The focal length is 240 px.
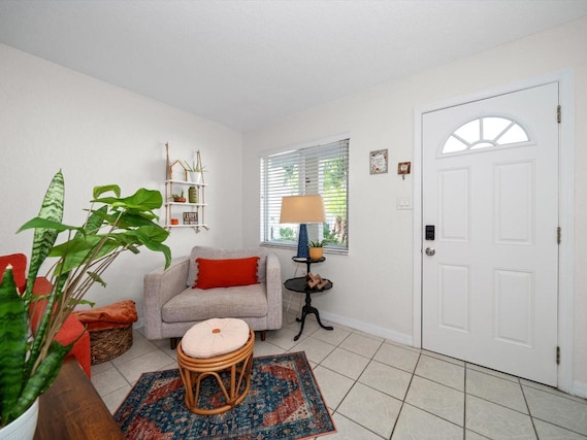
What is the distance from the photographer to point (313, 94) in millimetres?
2385

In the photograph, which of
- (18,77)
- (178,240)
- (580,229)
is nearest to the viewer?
(580,229)

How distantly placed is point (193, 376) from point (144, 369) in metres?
0.64

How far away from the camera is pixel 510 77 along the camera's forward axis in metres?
1.61

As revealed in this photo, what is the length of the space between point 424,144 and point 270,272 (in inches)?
66.4

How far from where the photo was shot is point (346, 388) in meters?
1.57

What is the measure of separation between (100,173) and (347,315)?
105 inches

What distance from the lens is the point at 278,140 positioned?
119 inches

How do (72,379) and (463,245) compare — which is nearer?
(72,379)

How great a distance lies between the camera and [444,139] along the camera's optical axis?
1866 mm

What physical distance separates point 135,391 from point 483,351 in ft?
7.94

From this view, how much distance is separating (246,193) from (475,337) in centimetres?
289

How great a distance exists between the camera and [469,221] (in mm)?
1770

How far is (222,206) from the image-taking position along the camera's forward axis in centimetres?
320

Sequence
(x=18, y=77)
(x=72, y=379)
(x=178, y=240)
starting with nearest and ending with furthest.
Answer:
(x=72, y=379), (x=18, y=77), (x=178, y=240)

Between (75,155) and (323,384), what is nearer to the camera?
(323,384)

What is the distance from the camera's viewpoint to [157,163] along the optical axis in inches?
103

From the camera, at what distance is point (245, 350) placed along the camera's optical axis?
143cm

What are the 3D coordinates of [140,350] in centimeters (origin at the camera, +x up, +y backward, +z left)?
(-109, -208, 126)

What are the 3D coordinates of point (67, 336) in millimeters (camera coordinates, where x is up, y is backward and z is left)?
(-560, -1225, 1080)

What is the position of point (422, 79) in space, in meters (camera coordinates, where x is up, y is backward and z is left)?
(1.17, -1.97, -1.08)

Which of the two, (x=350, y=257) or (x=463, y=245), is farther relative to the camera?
(x=350, y=257)

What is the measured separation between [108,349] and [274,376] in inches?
52.0
